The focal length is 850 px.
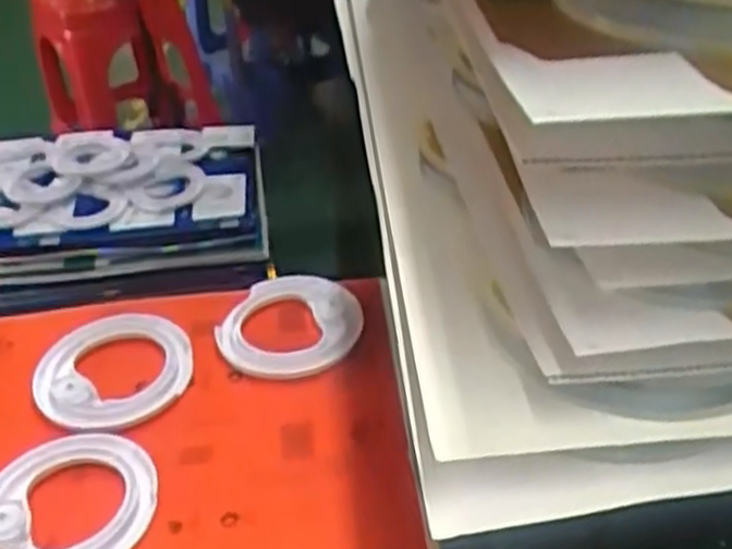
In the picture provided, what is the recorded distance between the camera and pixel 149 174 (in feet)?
4.899

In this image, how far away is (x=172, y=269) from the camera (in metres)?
1.457

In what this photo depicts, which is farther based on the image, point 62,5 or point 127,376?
point 62,5

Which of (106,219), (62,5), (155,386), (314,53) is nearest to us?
(155,386)

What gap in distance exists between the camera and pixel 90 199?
4.707 ft

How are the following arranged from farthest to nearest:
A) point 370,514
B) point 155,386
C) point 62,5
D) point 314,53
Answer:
point 314,53 → point 62,5 → point 155,386 → point 370,514

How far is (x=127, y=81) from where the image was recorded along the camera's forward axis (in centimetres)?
204.3

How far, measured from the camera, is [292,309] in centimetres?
83.2

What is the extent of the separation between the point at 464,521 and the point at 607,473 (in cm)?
5.2

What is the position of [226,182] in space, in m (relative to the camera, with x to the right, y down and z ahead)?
(-0.241, -0.159, 1.484)

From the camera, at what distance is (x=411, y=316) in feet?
1.182

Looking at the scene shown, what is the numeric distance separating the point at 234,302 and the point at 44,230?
69.7cm

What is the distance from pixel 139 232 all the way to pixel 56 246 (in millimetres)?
132

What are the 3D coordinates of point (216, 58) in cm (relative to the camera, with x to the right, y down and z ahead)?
(-37.3, -53.9, 214.4)

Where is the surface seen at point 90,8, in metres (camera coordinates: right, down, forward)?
(-0.511, -0.496, 1.612)

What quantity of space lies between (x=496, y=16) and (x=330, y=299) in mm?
594

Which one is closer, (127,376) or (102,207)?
(127,376)

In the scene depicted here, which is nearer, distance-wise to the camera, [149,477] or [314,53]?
[149,477]

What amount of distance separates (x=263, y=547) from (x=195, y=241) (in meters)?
0.887

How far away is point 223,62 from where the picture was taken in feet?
7.022

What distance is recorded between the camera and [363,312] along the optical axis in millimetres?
783

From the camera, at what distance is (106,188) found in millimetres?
1444
